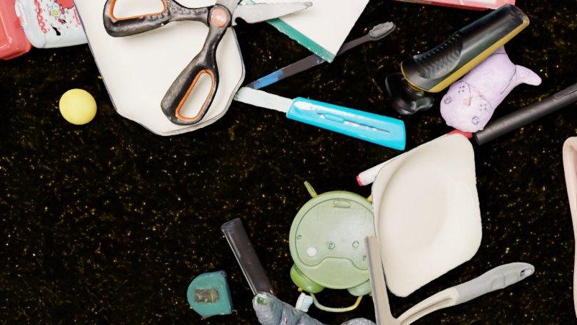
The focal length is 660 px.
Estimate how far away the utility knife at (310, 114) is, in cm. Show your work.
Opposite edges: (239, 89), (406, 137)
True size parallel to the image plane ≈ 20.3 cm
Apparent size = √((406 - 239)² + (137 - 89)²) = 174 px
Depth = focal length × true size / apparent size = 660 × 20.3 / 174 = 77.0 cm
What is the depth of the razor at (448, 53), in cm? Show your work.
Opposite edges: (393, 108), (515, 6)
True size parallel to the image plane ≈ 17.6 cm
Apparent size = √((515 - 393)² + (108 - 6)²) = 159 px
Depth = focal length × true size / apparent size = 660 × 17.6 / 159 = 73.1 cm
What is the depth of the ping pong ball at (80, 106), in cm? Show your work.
Opposite edges: (59, 106), (96, 106)
True size parallel to the image plane ≈ 4.4 cm
Apparent size = 96 - 59 = 37 px
Depth = focal length × true size / apparent size = 660 × 4.4 / 37 = 78.5 cm
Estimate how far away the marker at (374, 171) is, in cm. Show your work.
Opposite edges: (357, 183), (469, 132)
True size parallel to the image plane ≈ 14.7 cm
Apparent size = √((469 - 357)² + (183 - 132)²) = 123 px
Depth = focal length × true size / apparent size = 660 × 14.7 / 123 = 78.9 cm
